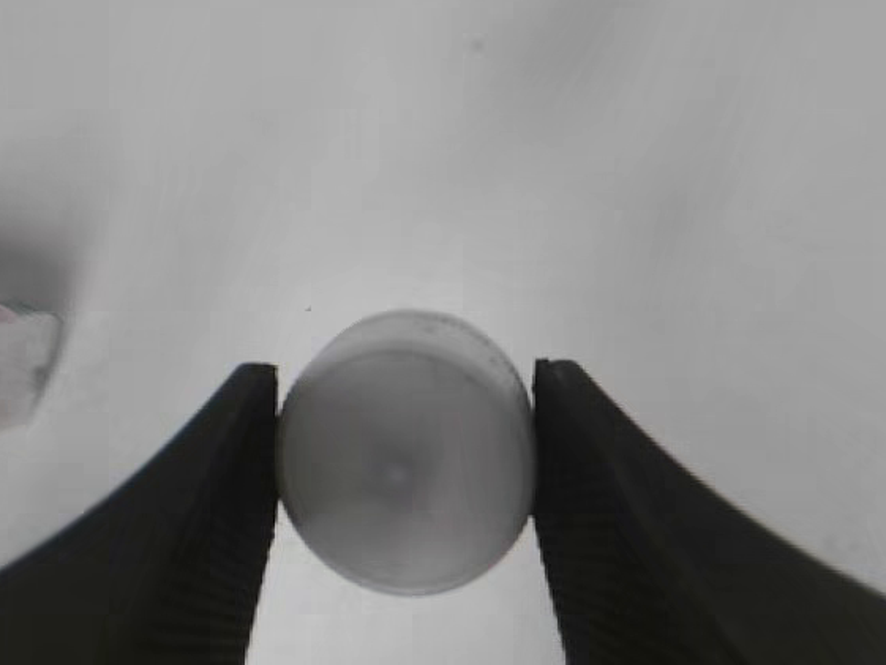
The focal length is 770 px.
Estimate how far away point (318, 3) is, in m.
0.323
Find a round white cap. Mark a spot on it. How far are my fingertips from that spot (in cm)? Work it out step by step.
Where the fingertips would meet: at (408, 419), depth ≈ 12.1 cm
Round white cap: at (405, 449), depth ≈ 10.4 cm
Forward = object depth − fingertip depth = 10.4 − 12.1 = -1.7 cm
Right of the fingertips ≈ 0.0 cm
Down from the fingertips ≈ 0.0 cm
Total distance = √(forward² + right² + down²) = √((-1.7)² + 0.0² + 0.0²) = 1.7 cm
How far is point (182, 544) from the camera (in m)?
0.073
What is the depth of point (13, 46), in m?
0.332
